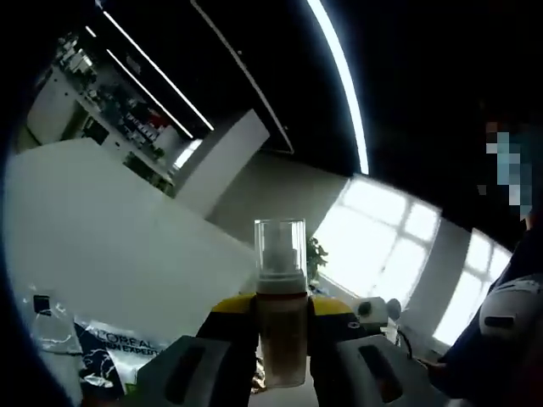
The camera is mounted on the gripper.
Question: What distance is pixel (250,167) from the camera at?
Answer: 391.5 cm.

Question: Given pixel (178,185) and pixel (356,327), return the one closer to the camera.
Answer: Pixel (356,327).

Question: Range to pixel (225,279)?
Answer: 46.1 cm.

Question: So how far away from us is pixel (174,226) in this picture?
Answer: 54.7 cm.

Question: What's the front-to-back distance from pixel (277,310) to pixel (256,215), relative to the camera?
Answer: 310.5 cm.

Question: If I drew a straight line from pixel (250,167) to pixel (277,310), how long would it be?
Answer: 404.0 cm.

